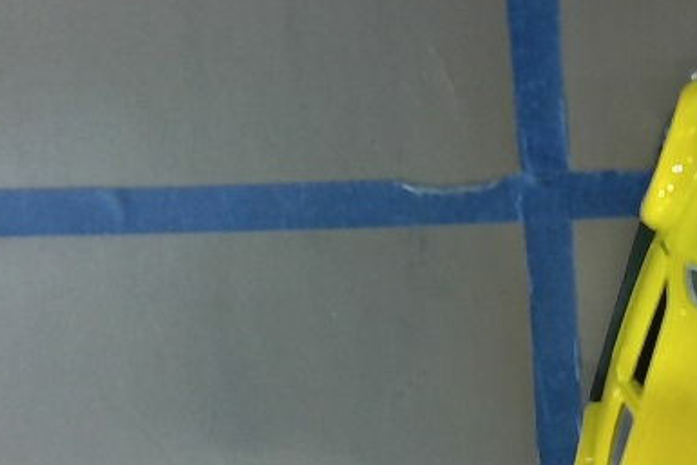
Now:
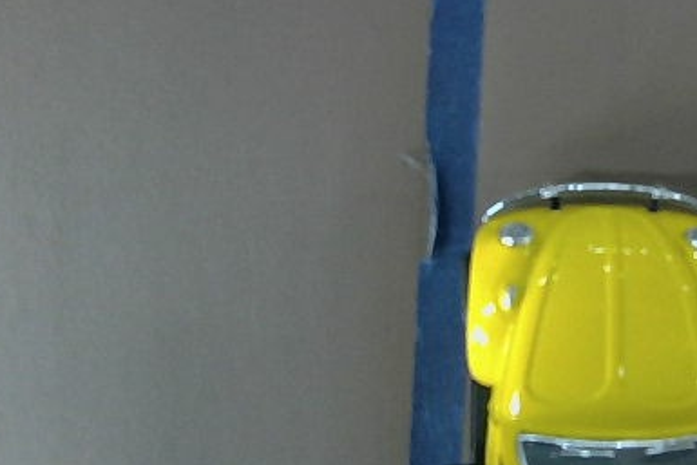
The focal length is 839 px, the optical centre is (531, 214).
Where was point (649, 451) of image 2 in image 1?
moved
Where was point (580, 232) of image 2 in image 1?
moved
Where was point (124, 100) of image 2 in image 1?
out of view
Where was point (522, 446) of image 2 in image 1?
moved
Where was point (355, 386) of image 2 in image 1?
out of view
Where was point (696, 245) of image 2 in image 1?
moved
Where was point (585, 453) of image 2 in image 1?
moved
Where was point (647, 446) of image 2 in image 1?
moved
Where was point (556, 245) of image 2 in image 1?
moved
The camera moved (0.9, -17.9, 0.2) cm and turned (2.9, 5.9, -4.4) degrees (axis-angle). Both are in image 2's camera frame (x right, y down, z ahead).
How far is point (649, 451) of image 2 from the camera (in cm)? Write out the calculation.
In image 1: it moved, so can't triangulate
Estimated depth ≈ 12.2 cm
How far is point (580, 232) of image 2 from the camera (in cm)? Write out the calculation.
In image 1: it moved, so can't triangulate
Estimated depth ≈ 13.4 cm
